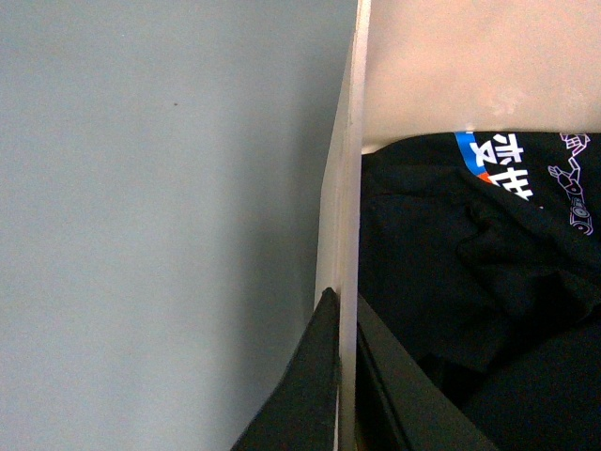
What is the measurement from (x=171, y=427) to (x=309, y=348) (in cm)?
26.0

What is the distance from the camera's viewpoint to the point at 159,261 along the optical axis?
0.999 ft

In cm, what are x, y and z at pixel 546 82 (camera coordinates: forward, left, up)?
(21.4, -14.1, 8.6)

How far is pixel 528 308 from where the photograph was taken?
24.9 cm

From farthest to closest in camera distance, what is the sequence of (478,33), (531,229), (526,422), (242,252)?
(242,252) → (531,229) → (526,422) → (478,33)

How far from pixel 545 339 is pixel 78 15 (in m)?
0.469

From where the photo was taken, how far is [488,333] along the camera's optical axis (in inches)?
9.82

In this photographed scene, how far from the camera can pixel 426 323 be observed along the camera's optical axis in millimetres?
248

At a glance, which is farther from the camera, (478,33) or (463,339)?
(463,339)

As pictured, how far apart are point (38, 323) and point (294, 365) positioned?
12.13 inches

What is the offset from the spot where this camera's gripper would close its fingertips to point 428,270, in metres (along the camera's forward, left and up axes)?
(0.156, -0.078, -0.008)

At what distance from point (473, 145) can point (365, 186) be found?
9.1cm

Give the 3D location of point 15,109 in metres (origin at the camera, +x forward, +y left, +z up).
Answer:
(0.330, 0.254, 0.108)

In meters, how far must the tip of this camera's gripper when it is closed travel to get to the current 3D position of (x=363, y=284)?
0.150

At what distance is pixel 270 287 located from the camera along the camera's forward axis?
0.300 meters

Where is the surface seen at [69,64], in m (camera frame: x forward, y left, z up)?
(0.340, 0.211, 0.153)

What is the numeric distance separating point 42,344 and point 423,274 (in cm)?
29.4

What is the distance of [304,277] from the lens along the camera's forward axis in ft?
0.991

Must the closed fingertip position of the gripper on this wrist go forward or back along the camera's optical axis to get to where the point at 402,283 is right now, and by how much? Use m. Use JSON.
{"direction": "forward", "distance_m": 0.150}

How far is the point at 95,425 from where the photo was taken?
0.915 feet

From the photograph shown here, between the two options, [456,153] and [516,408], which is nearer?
[516,408]

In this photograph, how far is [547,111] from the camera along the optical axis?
0.798 feet

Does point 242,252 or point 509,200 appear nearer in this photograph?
point 509,200

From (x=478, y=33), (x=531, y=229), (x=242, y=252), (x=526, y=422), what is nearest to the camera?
(x=478, y=33)

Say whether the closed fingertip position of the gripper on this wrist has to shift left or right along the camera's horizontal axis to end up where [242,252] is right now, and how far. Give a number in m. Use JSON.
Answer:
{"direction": "left", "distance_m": 0.057}

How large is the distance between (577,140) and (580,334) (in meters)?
0.131

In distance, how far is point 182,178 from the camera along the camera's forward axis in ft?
1.046
